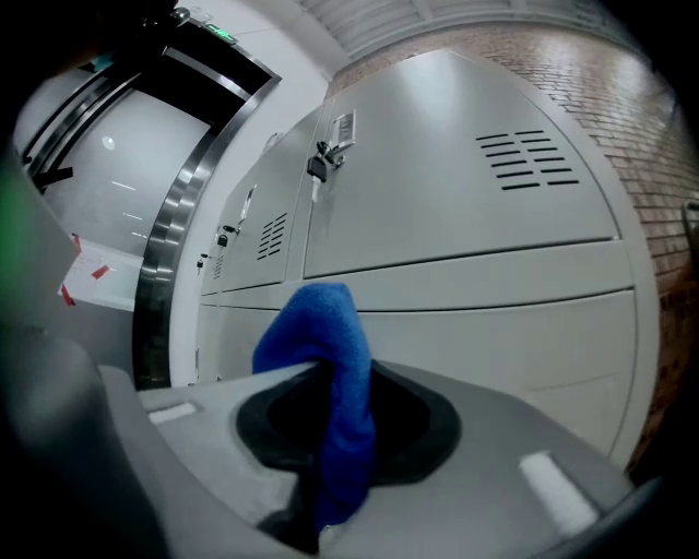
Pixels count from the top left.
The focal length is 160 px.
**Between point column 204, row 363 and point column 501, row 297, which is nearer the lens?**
Point column 501, row 297 is closest.

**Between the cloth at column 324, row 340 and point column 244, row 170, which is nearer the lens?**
The cloth at column 324, row 340 is closest.

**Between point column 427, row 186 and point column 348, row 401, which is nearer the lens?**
Point column 348, row 401 is closest.

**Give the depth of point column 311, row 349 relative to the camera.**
I'd estimate 0.097 m.

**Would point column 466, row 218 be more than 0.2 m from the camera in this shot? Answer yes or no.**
no

